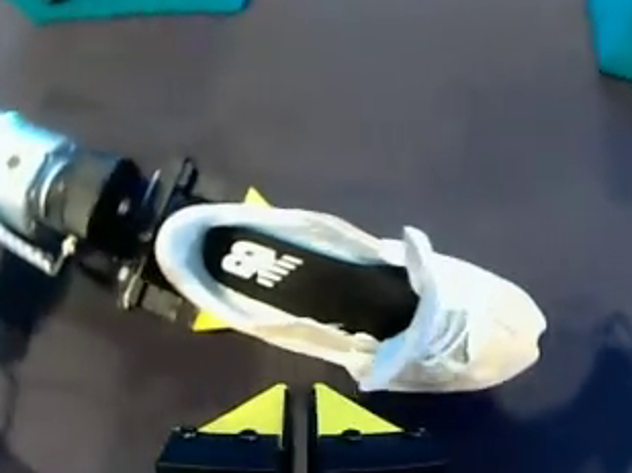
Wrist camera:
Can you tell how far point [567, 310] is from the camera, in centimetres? around 32.8 centimetres
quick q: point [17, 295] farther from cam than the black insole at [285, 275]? yes
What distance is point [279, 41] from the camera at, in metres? around 0.422 metres
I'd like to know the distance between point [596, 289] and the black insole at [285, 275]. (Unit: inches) around 10.9 inches
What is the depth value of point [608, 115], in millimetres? around 357 millimetres
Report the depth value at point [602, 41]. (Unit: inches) around 14.0 inches
